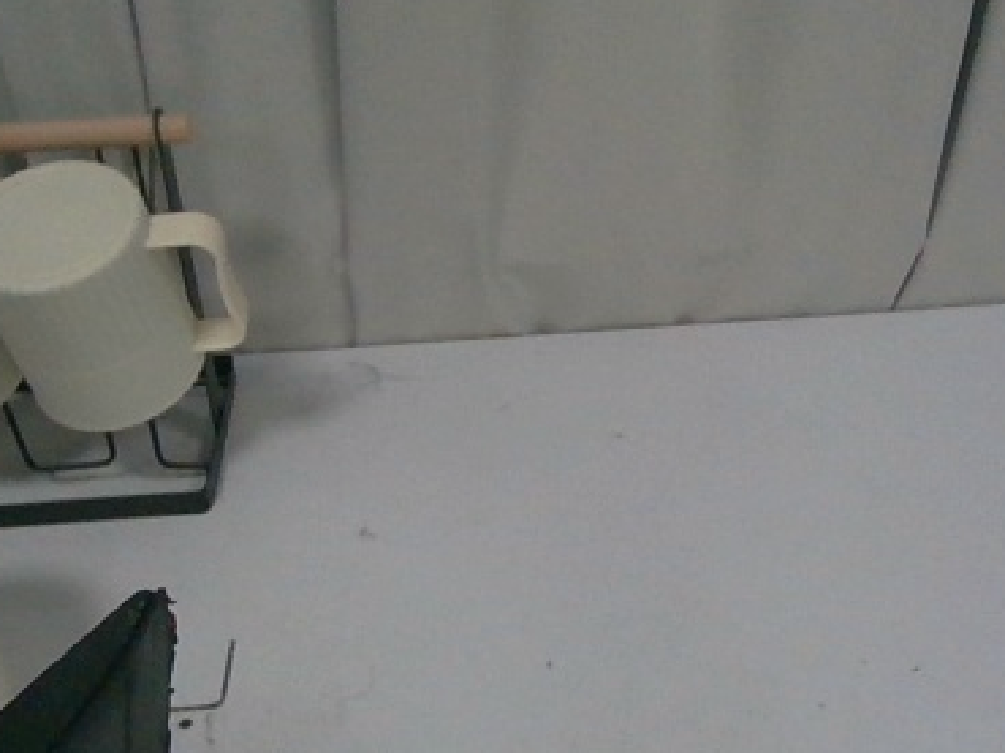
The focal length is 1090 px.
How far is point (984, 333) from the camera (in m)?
0.66
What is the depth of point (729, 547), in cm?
49.9
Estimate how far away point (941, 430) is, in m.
0.57
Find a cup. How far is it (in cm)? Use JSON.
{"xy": [66, 259], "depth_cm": 42.7}
